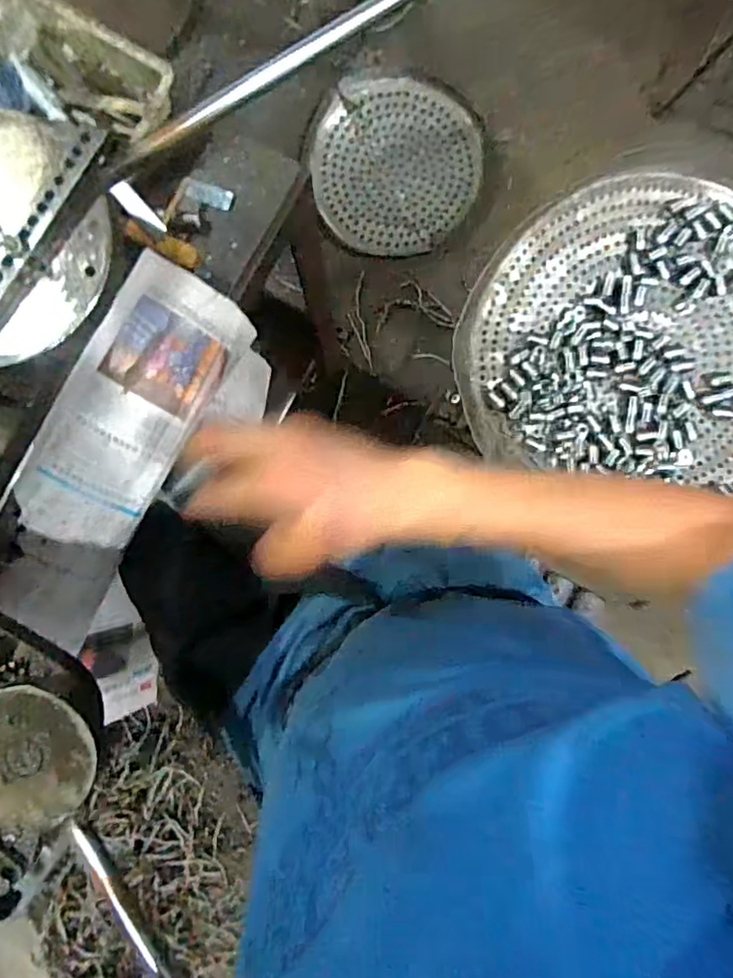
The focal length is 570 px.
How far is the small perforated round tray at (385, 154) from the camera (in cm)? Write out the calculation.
Endpoints: (395, 74), (395, 258)
True span ≈ 39.7 cm
Apparent span = 258 - 74 = 184 px
Distance = focal length × true span / apparent span = 570 × 39.7 / 184 = 123.0 cm
